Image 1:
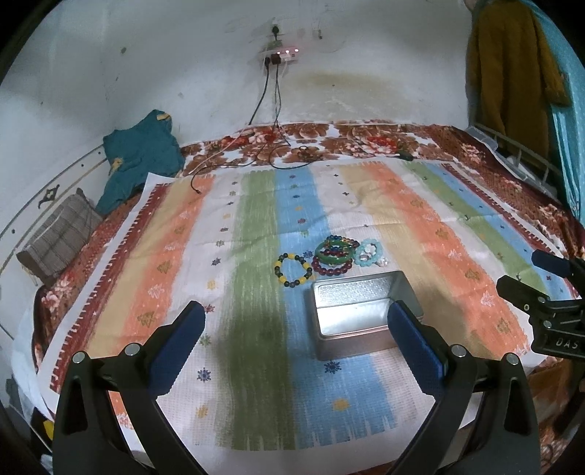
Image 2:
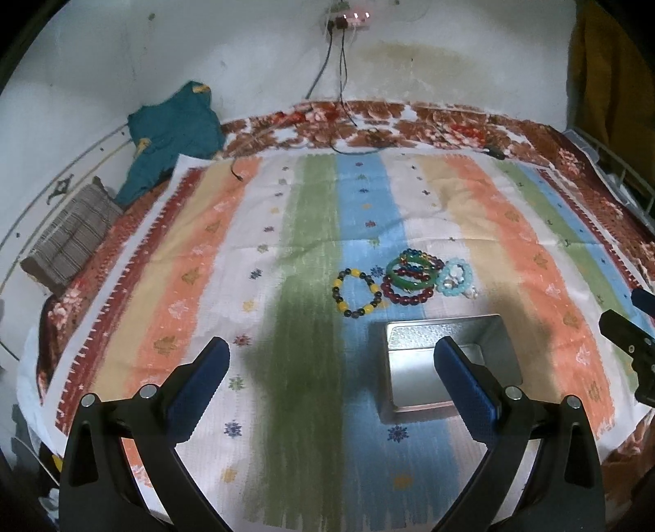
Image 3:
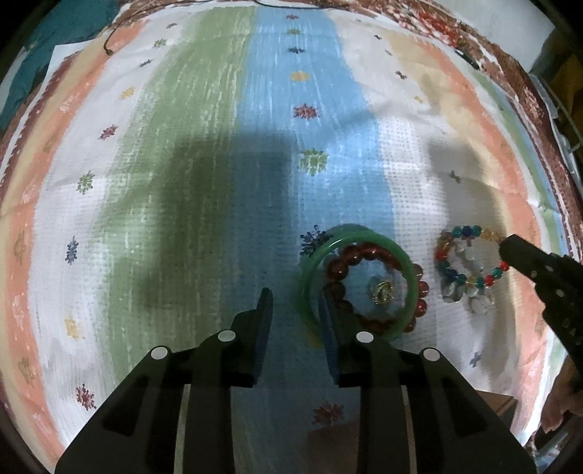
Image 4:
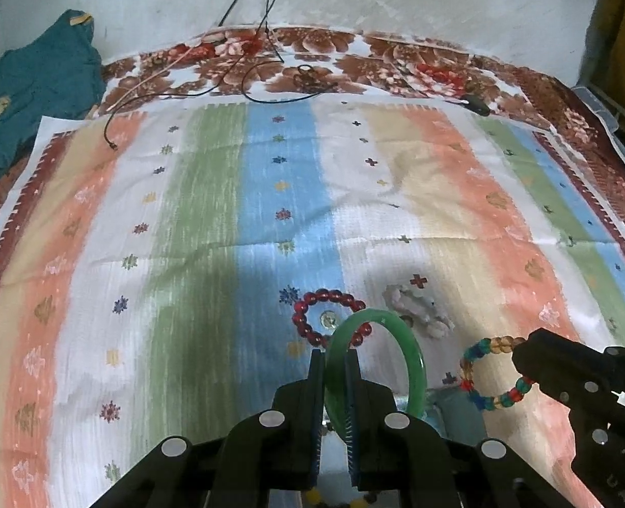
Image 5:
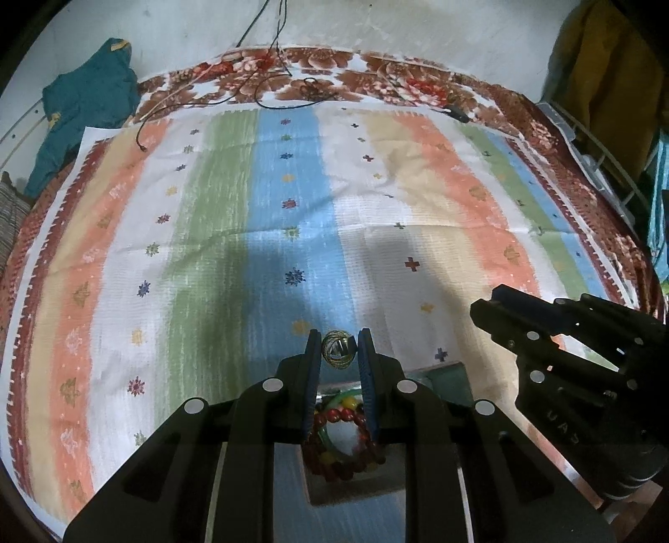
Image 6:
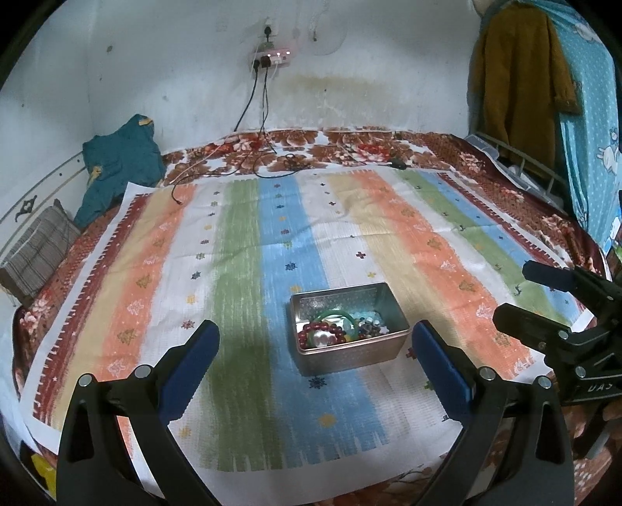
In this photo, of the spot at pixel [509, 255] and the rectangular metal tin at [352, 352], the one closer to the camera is the rectangular metal tin at [352, 352].
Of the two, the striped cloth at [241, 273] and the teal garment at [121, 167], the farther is the teal garment.
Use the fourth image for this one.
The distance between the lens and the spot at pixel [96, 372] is 24.6 cm.
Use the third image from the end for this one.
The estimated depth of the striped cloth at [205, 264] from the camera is 33.6 cm.
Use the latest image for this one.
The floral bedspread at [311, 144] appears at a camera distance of 98.0 cm.
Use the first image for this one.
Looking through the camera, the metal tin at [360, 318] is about 32.5 cm away.
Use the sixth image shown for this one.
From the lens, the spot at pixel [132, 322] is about 32.9 cm away.
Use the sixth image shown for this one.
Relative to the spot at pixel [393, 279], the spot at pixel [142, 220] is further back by 15.3 cm.
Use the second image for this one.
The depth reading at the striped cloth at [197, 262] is 41.7 cm.
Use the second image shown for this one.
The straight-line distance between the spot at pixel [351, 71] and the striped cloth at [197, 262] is 90.2 cm.
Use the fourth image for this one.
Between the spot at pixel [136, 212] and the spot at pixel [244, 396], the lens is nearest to the spot at pixel [244, 396].
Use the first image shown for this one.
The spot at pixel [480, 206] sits 56.3 cm from the camera.
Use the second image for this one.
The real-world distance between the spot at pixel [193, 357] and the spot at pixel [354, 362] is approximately 21.6 cm.
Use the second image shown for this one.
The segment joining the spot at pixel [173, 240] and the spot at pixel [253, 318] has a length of 30.7 cm.
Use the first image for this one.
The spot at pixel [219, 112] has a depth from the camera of 94.8 cm.
